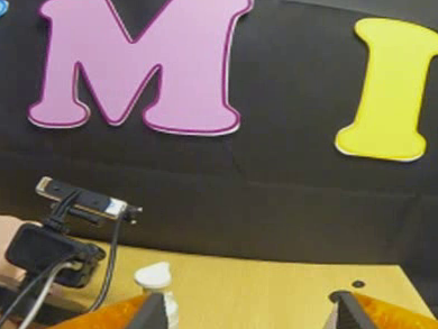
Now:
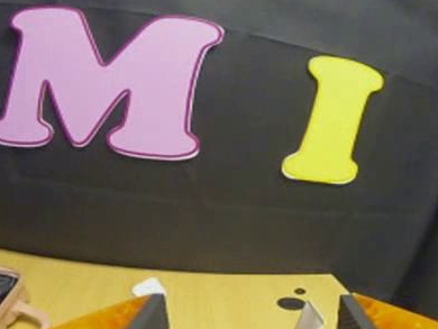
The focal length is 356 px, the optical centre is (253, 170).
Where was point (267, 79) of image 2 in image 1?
[309, 45]
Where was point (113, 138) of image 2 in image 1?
[149, 115]
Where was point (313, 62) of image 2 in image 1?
[361, 24]
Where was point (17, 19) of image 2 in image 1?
[45, 8]
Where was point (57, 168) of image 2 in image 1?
[98, 149]
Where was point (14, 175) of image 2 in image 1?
[58, 158]
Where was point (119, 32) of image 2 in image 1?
[144, 9]
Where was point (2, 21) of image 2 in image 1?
[32, 11]
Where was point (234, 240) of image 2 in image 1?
[287, 225]
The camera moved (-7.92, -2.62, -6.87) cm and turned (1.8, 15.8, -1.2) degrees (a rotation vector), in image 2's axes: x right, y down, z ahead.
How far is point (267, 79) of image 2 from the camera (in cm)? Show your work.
Match in image 1: (309, 45)
Lens distortion: too large to triangulate
Estimated depth ≈ 61.6 cm
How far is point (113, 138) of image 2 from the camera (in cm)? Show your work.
Match in image 1: (149, 115)
Lens distortion: too large to triangulate
Estimated depth ≈ 56.0 cm
